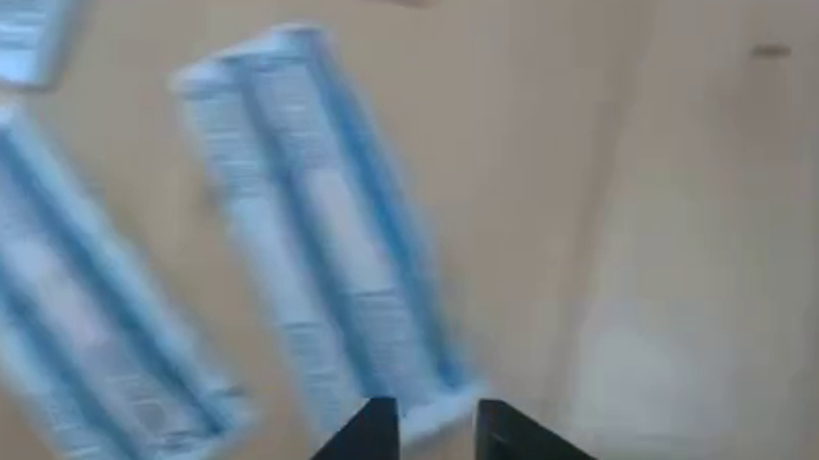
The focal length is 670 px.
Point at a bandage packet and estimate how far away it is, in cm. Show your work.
Location: (324, 232)
Opposite edges: (249, 45), (414, 440)
Apparent size = √((414 − 249)² + (440 − 45)²) = 428 px
True size ≈ 8.9 cm
Depth = focal length × true size ÷ apparent size = 670 × 8.9 ÷ 428 = 13.9 cm
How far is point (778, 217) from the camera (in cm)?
13.3
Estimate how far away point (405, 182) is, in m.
0.136
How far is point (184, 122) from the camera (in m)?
0.140
